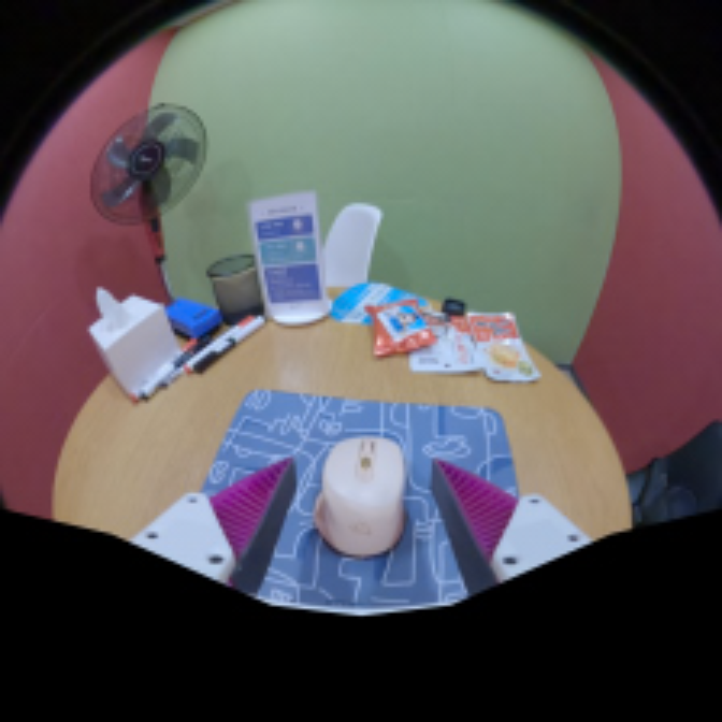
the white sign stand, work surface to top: 18.5 cm
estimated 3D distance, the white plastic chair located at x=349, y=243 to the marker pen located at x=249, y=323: 52.3 cm
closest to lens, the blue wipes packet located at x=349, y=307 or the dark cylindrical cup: the dark cylindrical cup
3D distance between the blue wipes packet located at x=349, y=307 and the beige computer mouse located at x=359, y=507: 35.3 cm
